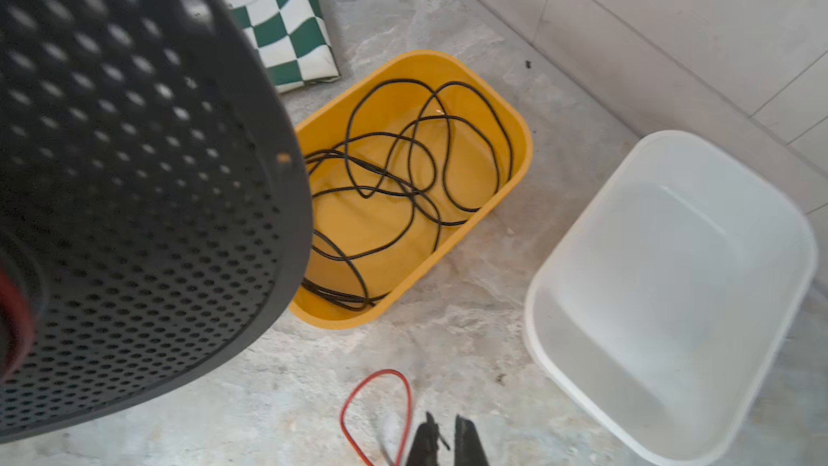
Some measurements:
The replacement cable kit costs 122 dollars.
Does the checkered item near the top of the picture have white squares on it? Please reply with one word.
Yes
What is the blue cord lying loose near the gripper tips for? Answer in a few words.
The cord there is red, not blue.
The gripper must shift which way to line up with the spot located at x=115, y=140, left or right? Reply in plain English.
To bring the tool in line with the spot located at x=115, y=140, nudge it left.
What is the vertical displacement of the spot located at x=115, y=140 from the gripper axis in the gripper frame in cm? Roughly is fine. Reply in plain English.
To line the gripper up with the spot located at x=115, y=140 in its own frame, it must move 7 cm up.
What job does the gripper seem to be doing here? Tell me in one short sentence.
It seems to be picking up cords and sorting them into containers.
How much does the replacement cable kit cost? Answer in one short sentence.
The replacement cable kit costs 122 dollars.
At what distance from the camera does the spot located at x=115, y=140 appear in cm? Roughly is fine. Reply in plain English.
The distance from the camera to the spot located at x=115, y=140 is 6 cm.
